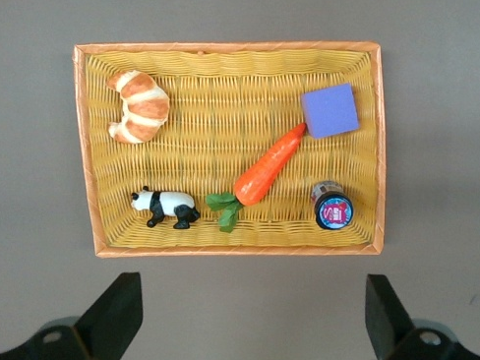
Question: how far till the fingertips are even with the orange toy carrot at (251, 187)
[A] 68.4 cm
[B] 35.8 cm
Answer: [B] 35.8 cm

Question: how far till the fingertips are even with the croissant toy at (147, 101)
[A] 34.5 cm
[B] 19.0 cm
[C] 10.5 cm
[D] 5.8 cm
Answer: [A] 34.5 cm

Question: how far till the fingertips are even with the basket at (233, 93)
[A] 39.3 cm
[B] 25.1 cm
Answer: [A] 39.3 cm

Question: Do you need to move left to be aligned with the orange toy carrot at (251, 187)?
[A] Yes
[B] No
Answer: [A] Yes

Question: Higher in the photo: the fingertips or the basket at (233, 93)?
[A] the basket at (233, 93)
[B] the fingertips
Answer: [A] the basket at (233, 93)

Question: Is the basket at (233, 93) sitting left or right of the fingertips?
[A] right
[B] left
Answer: [B] left

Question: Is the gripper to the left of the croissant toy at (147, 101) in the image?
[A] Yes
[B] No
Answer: [B] No

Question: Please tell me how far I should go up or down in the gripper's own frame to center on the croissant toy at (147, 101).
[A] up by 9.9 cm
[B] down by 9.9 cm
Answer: [A] up by 9.9 cm

